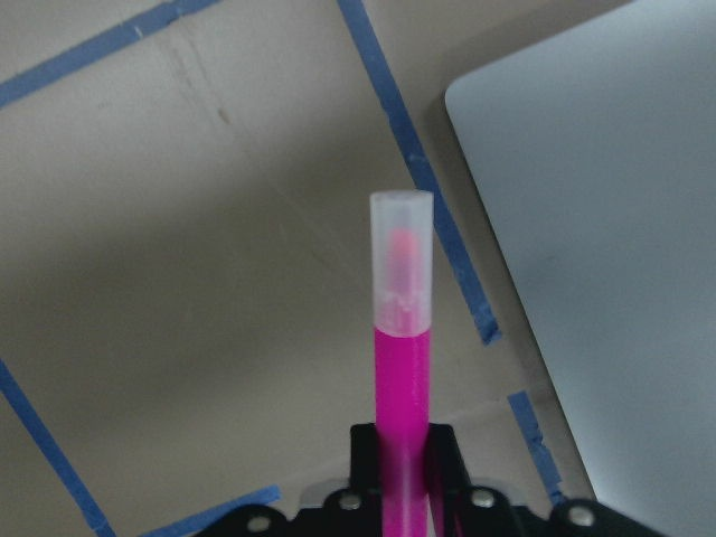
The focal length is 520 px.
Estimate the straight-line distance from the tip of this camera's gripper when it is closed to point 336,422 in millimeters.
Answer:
105

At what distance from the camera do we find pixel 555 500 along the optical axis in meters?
0.269

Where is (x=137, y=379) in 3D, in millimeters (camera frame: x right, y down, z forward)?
(-111, 54, 257)

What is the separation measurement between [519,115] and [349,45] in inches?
3.11

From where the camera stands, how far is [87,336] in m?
0.253

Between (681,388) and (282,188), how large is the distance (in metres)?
0.210

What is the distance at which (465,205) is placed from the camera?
23.7 centimetres

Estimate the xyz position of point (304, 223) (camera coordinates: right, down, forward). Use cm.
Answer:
(-2.6, -2.2, 23.9)

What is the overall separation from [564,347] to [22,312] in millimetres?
259

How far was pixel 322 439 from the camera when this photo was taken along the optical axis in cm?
26.3

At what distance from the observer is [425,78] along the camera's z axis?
0.737 feet

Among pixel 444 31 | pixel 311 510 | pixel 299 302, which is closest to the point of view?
pixel 311 510

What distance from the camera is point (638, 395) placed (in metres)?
0.247

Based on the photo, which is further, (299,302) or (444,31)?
(299,302)

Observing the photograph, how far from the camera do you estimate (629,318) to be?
23.8 centimetres

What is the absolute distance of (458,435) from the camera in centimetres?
26.2

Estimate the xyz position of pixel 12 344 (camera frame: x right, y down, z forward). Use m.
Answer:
(-0.171, 0.036, 0.254)

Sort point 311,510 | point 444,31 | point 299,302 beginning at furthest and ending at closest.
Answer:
1. point 299,302
2. point 444,31
3. point 311,510

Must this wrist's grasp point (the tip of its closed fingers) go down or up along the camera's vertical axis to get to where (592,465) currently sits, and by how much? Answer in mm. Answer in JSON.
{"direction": "down", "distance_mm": 39}

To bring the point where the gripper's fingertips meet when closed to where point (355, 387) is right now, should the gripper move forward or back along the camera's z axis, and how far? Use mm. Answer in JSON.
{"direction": "forward", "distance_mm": 96}

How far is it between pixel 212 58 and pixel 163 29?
2.3 cm

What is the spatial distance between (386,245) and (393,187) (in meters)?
0.103

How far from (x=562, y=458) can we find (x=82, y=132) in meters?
0.278

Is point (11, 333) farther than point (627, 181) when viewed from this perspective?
Yes

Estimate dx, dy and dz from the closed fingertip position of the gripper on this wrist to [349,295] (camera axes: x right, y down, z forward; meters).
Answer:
(-0.018, -0.045, 0.086)

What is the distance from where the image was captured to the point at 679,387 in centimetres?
24.5

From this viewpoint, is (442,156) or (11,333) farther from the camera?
(11,333)
